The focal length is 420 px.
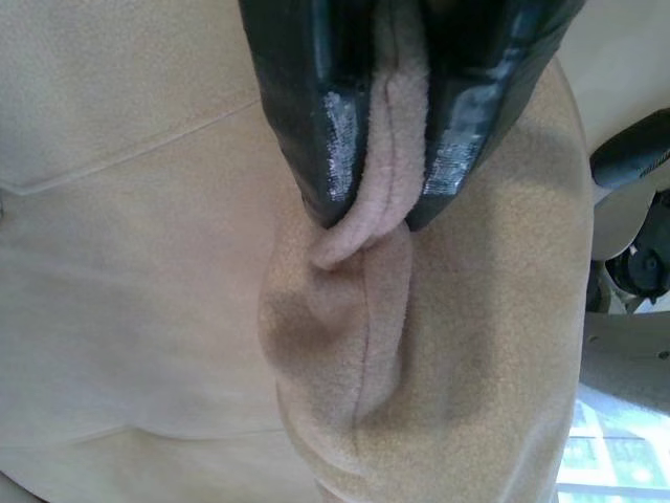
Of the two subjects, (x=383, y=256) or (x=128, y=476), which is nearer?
(x=383, y=256)

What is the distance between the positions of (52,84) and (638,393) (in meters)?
0.38

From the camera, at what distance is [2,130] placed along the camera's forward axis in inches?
9.89

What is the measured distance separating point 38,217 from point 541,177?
31.8 cm

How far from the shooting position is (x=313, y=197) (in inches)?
2.83

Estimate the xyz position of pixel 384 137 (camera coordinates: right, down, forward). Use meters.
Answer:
(0.006, -0.017, 0.061)

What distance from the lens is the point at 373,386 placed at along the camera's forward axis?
100 mm

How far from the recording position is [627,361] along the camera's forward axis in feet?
0.87

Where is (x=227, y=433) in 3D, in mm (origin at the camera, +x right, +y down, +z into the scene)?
(-113, 172, 416)

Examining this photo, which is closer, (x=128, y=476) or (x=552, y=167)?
(x=552, y=167)

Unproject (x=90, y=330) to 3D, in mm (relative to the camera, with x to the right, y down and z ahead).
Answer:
(-214, 61, 356)

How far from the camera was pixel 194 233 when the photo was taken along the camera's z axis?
10.63 inches

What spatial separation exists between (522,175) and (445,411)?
0.206 ft

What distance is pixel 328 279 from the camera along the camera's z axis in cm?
9.2

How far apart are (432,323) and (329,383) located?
0.099ft

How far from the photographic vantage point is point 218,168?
0.24 meters

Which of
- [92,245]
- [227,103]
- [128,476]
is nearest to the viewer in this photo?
[227,103]

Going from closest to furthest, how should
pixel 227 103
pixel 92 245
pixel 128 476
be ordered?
pixel 227 103 < pixel 92 245 < pixel 128 476

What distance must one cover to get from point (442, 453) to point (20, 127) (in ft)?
0.94

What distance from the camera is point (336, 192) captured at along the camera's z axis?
6.8 cm

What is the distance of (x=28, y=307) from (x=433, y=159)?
0.41m

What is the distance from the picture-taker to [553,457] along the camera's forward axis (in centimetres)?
13.0

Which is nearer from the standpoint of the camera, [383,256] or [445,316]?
[383,256]
